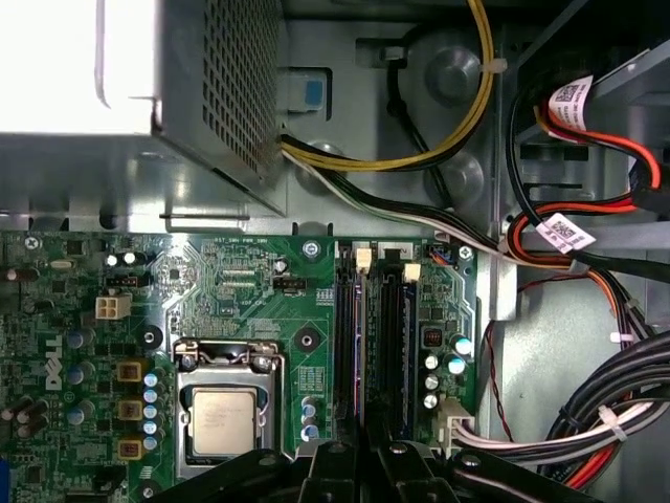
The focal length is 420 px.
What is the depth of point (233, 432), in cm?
19.2
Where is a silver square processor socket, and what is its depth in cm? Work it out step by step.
Position in the image: (222, 429)
Endpoints: (222, 388), (222, 455)
Size in pixels = 455 - 388 = 67 px
Real size ≈ 3.2 cm
Distance = focal length × real size / size in pixels = 420 × 3.2 / 67 = 20.1 cm
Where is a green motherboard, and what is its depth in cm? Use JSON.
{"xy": [161, 356], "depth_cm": 19.6}
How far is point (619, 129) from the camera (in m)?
0.169
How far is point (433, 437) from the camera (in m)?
0.187
